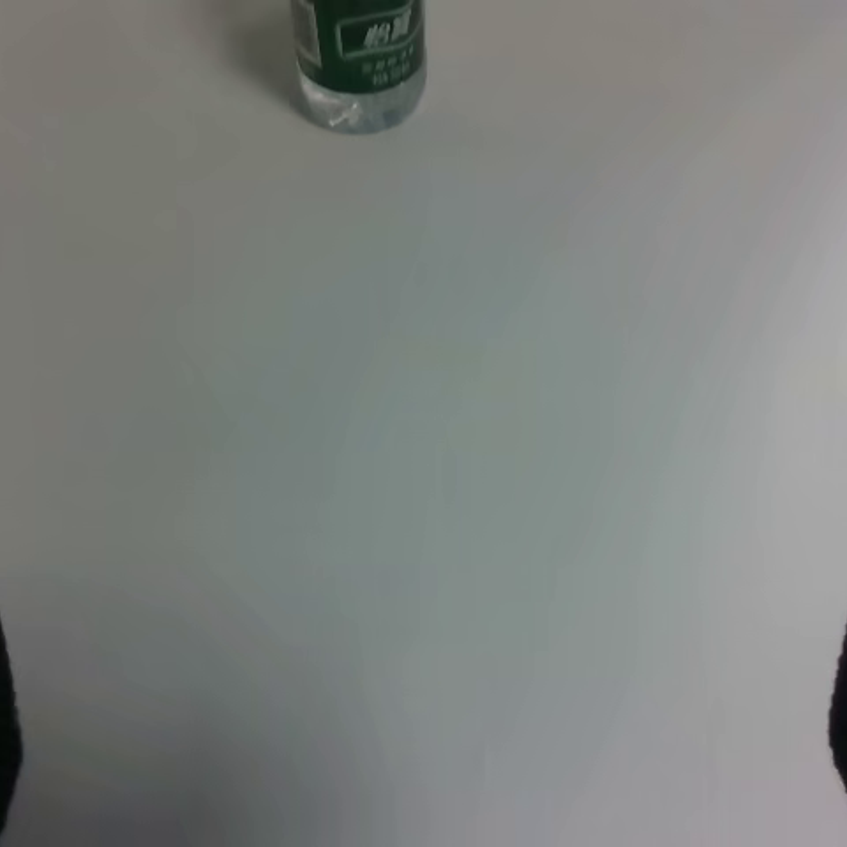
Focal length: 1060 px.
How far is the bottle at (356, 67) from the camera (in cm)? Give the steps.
Physical size ~ 5.8 cm
Endpoints: (297, 67), (426, 67)
Size in the image = 426 - 297 = 129 px
Distance from the camera = focal length * physical size / size in the image = 1060 * 5.8 / 129 = 47.7 cm
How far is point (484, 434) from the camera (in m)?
0.39
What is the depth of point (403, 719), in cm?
32.9
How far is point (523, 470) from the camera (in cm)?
38.0
